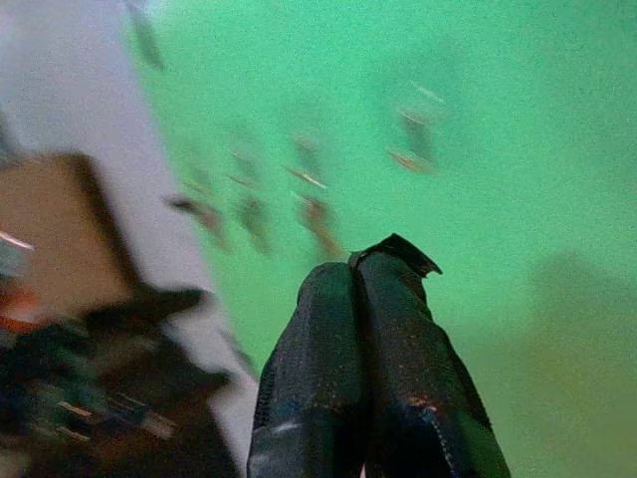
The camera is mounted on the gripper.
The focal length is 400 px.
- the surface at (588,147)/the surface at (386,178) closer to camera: The surface at (588,147).
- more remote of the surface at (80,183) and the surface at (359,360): The surface at (80,183).
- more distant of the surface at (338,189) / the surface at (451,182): The surface at (338,189).
